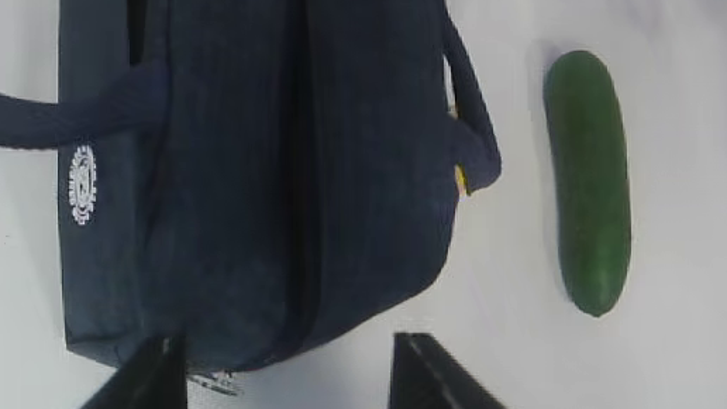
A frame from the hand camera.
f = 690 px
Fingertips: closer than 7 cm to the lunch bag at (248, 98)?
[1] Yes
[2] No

[2] No

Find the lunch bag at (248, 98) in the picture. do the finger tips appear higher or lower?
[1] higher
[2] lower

[2] lower

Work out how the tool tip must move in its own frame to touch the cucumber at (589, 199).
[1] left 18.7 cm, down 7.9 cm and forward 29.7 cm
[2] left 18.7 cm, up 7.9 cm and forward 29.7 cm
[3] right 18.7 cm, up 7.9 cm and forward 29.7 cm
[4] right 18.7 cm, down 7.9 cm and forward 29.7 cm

[4] right 18.7 cm, down 7.9 cm and forward 29.7 cm

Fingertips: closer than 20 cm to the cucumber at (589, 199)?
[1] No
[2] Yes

[1] No

